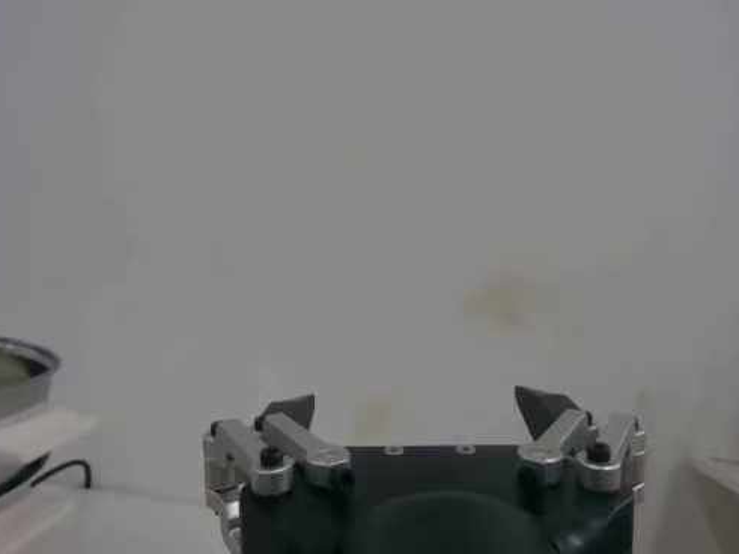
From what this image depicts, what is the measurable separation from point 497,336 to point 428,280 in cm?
11.4

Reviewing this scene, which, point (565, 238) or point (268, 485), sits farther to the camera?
point (565, 238)

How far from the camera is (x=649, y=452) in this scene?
61.7 centimetres

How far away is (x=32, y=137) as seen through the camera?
69.3cm

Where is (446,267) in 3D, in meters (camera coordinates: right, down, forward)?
(0.099, -0.012, 0.636)

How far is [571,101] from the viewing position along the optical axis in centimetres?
61.7

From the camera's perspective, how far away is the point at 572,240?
2.036ft

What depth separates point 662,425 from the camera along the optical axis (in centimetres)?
61.4

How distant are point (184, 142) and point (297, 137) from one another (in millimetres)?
152

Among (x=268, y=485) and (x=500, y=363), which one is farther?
(x=500, y=363)

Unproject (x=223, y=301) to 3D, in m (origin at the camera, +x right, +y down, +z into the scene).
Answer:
(-0.191, 0.033, 0.668)

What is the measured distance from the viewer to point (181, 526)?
0.60m

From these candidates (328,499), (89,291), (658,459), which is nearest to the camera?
(328,499)

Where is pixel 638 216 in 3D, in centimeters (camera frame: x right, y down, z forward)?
(34.1, -7.7, 61.3)

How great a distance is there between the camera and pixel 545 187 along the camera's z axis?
622 millimetres

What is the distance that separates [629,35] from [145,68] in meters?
0.62

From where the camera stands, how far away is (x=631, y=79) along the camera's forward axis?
61.0cm

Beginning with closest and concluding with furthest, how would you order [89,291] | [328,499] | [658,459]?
1. [328,499]
2. [658,459]
3. [89,291]

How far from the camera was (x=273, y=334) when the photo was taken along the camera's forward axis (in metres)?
0.66

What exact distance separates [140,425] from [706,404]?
73.9 centimetres

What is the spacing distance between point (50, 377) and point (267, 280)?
0.30m

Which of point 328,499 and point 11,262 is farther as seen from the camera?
point 11,262

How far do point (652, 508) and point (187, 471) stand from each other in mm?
611
